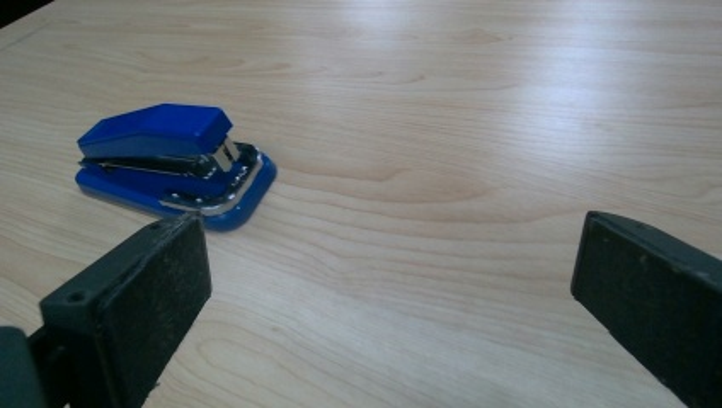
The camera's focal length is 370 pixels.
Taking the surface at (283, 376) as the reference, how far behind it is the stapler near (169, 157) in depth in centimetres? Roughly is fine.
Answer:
5
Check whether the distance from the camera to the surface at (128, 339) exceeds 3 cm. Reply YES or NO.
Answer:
YES
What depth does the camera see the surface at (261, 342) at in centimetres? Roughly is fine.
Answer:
16
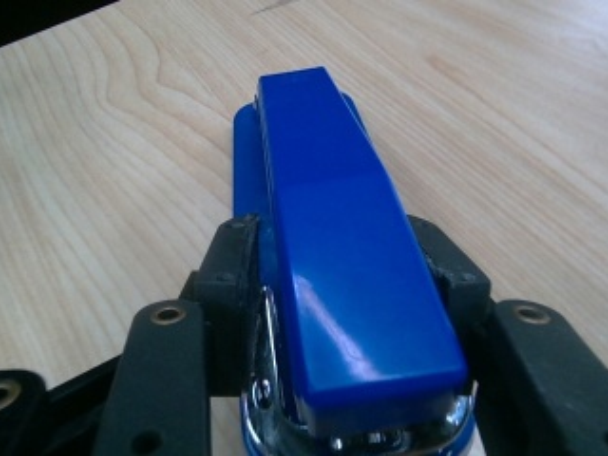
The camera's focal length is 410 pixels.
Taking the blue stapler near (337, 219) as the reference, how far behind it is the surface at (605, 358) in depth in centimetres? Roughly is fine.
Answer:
3
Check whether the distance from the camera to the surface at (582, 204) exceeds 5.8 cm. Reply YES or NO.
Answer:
YES
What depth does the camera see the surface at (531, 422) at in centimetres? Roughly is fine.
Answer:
5
